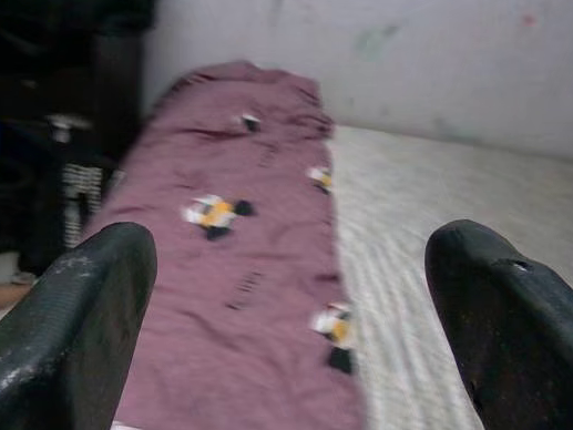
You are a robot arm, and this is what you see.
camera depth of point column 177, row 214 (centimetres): 82.3
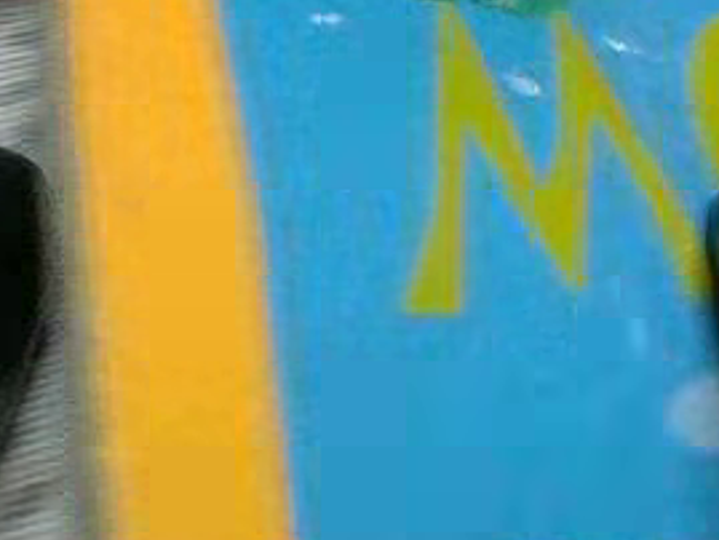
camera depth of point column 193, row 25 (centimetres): 8.7
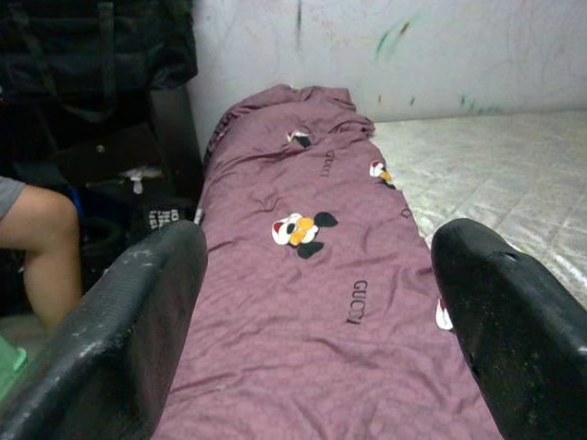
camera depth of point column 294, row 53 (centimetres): 122.0
